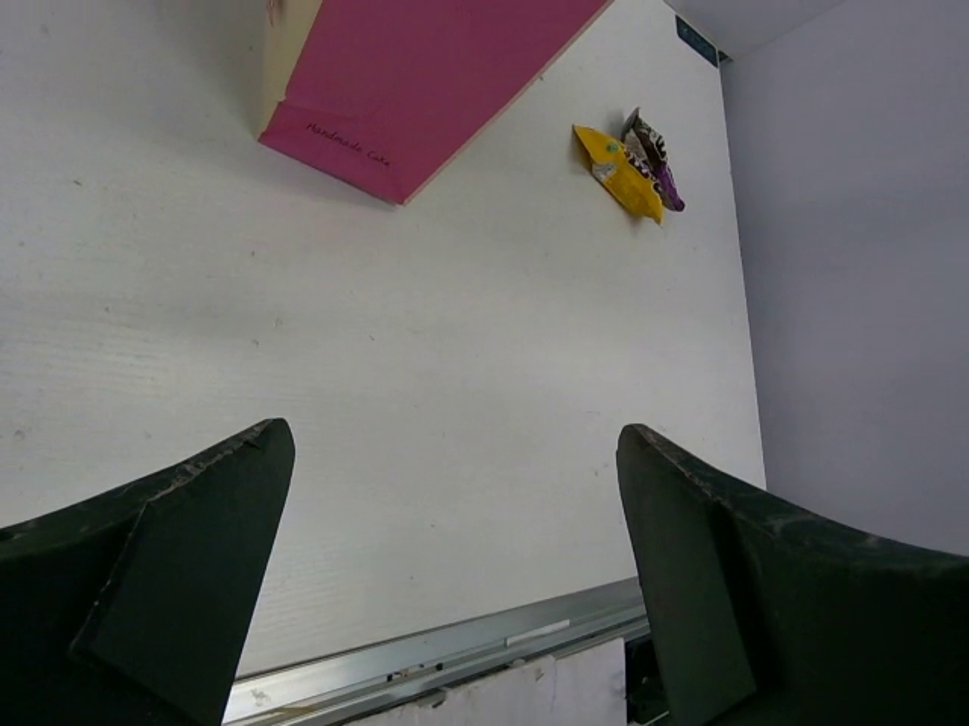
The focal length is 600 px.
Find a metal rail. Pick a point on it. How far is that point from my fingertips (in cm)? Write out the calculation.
Where the fingertips would meet: at (451, 435), depth ~ 14.9 cm
Metal rail: at (456, 658), depth ~ 42.5 cm
Ahead = object depth - fingertip depth = 42.5 - 14.9 = 27.6 cm
Right of the fingertips ~ -0.7 cm
Down from the fingertips ~ 19.2 cm
Total distance = sqrt(ahead**2 + right**2 + down**2) = sqrt(27.6**2 + (-0.7)**2 + 19.2**2) = 33.6 cm
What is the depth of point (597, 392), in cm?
56.3
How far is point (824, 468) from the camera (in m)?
0.760
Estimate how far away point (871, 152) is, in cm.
74.2
